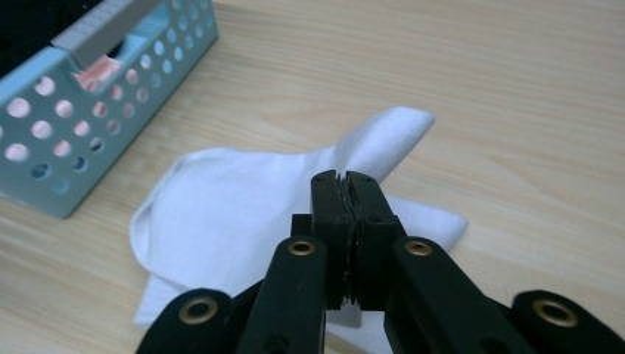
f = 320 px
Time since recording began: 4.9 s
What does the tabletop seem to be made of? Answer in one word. Wood
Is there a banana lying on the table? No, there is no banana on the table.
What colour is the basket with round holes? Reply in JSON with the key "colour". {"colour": "light blue"}
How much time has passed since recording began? 4.9 seconds
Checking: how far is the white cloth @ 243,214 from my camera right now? 0.186 metres
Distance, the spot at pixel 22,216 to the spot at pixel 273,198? 0.150 metres
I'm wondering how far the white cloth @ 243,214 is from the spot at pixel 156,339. 0.137 metres
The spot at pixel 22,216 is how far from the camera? 0.190 metres
